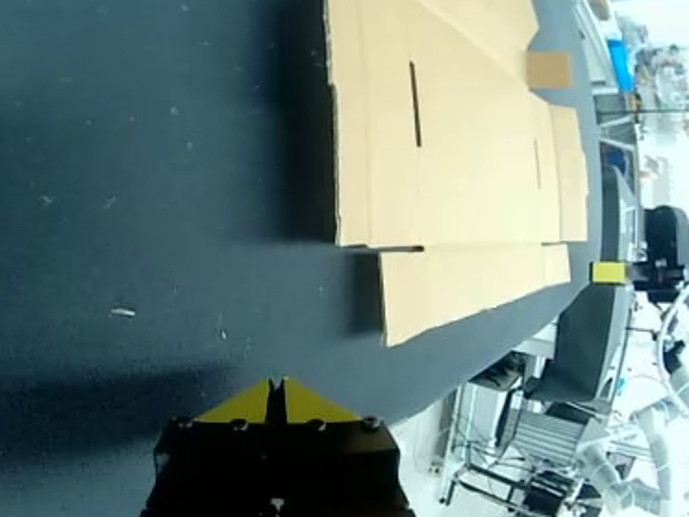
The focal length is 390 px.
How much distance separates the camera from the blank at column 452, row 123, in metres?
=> ~0.205 metres
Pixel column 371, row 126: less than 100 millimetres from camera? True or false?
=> False
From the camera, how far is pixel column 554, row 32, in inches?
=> ~16.7 inches
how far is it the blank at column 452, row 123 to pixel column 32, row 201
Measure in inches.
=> ~7.9 inches
